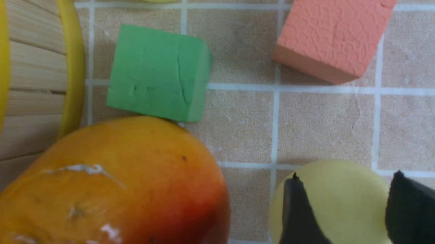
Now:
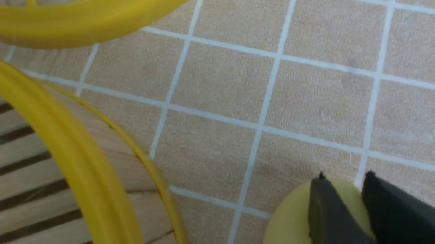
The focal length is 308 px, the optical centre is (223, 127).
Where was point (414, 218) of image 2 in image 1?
on the gripper
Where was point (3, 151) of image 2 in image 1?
out of view
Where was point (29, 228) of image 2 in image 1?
out of view
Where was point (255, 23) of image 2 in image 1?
out of view
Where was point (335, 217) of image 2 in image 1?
on the gripper
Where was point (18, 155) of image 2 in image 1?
out of view
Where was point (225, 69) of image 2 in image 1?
out of view
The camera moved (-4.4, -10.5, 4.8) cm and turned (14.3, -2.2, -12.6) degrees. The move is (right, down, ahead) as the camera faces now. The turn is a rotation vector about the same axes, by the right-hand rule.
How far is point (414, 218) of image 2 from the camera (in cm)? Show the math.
In image 1: it moves with the camera, so can't triangulate
Depth by eye ≈ 8.4 cm
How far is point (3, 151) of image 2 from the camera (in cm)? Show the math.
In image 1: out of view, so can't triangulate
Depth by eye ≈ 13.0 cm
